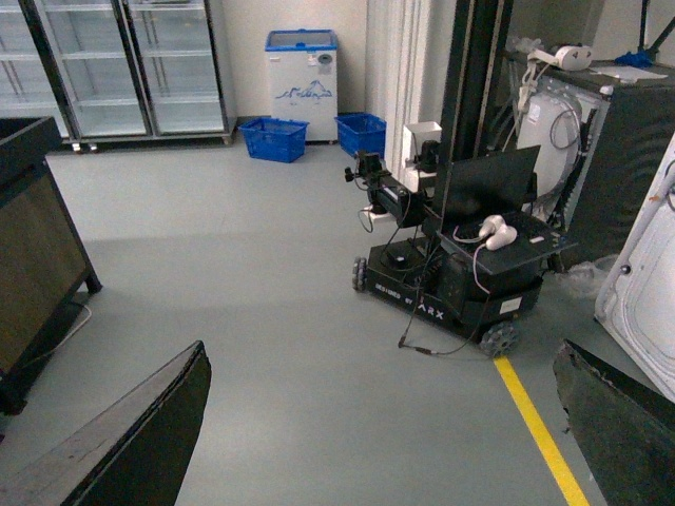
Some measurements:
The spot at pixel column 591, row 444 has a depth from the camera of 87 mm.
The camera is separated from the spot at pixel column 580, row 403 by 90 mm.
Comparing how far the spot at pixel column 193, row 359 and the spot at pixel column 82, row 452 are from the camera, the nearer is the spot at pixel column 82, row 452.
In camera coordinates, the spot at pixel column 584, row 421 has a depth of 88 mm.
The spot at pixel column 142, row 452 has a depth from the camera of 73 mm.
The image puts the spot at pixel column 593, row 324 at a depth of 1426 mm.
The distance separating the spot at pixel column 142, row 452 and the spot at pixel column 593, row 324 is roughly 1641 mm.
